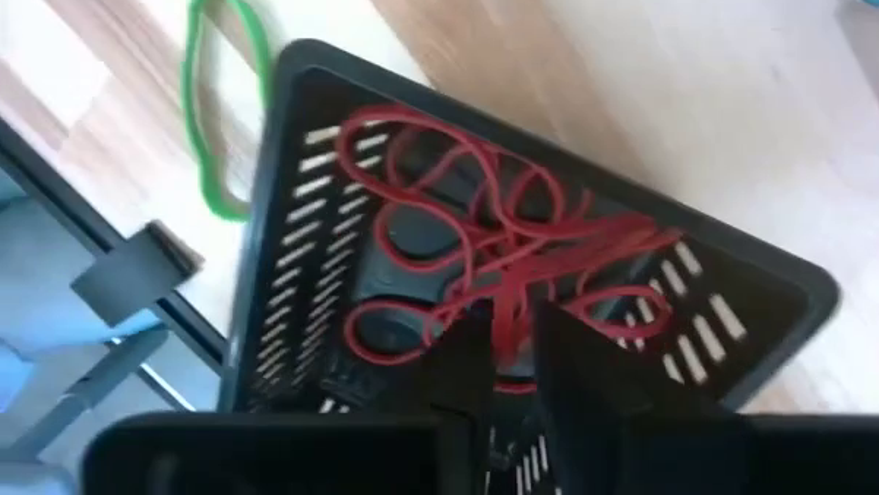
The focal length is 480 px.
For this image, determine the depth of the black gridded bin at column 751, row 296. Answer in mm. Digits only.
101
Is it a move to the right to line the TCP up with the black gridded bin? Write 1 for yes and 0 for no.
1
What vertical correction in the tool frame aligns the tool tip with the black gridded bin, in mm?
up: 8
